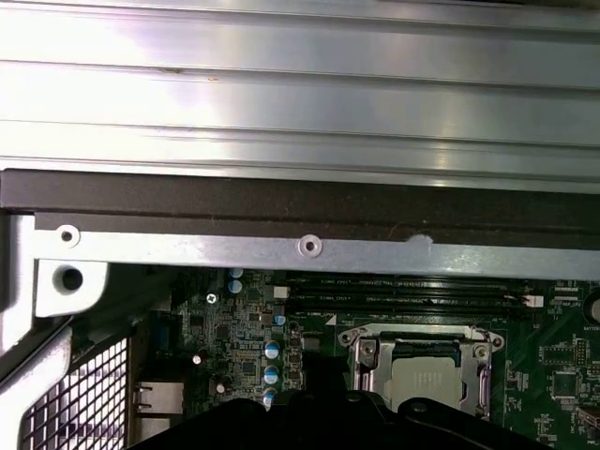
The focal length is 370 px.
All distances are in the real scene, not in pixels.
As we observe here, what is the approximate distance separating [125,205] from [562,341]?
26.4 centimetres

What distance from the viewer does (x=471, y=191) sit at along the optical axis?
0.077 m

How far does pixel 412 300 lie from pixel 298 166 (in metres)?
0.112

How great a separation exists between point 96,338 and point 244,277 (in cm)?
10.9

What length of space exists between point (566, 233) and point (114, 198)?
94 millimetres

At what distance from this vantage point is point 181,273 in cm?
22.3

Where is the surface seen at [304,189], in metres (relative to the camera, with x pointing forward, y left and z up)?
(0.075, -0.001, 0.008)

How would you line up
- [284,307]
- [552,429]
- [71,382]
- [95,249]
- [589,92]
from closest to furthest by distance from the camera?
[95,249], [71,382], [284,307], [552,429], [589,92]

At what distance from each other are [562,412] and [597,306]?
7.0 cm

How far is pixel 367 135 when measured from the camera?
24.8 centimetres

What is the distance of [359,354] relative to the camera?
0.221m

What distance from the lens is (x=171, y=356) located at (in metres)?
0.221

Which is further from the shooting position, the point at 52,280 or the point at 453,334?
the point at 453,334

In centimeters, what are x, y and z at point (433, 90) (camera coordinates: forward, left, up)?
(25.0, -9.1, 9.4)

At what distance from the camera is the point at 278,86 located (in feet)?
0.811

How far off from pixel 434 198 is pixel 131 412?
0.191 m

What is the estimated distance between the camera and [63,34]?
0.242 meters

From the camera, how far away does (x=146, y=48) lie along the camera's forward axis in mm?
244

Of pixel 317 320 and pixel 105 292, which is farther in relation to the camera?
pixel 317 320

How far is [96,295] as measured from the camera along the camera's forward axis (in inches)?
3.05

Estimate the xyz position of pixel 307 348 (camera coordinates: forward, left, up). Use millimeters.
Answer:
(218, -4, -70)

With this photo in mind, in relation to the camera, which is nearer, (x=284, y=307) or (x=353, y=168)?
(x=284, y=307)

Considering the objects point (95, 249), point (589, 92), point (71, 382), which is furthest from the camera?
point (589, 92)
